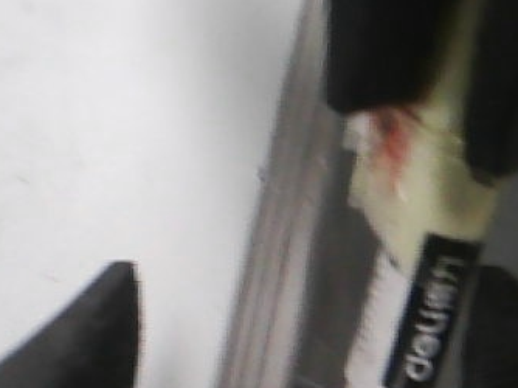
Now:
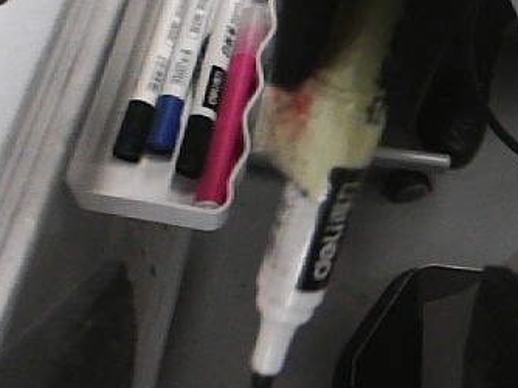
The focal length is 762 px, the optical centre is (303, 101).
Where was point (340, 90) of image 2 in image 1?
moved
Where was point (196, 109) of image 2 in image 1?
hidden
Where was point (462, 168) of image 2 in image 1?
out of view
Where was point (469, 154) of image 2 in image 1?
out of view
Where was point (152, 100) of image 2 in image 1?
hidden
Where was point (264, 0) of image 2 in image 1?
out of view
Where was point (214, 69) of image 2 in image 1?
out of view
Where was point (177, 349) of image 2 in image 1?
hidden
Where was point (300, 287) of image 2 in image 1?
moved
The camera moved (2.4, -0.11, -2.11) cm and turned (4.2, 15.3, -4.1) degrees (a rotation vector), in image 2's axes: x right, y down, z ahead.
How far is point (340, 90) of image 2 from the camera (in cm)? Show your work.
Same point in image 1: it moved, so can't triangulate
Estimated depth ≈ 13.8 cm
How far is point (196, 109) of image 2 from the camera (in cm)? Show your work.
Same point in image 1: hidden, so can't triangulate
Estimated depth ≈ 41.6 cm
